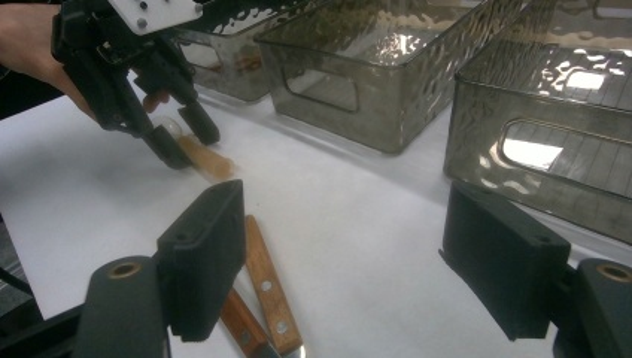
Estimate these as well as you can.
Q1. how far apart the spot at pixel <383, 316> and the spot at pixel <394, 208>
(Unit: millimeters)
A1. I get 77mm.

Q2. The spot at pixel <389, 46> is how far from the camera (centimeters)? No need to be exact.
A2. 42cm, roughly.

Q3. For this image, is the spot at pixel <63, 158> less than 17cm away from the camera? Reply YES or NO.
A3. NO

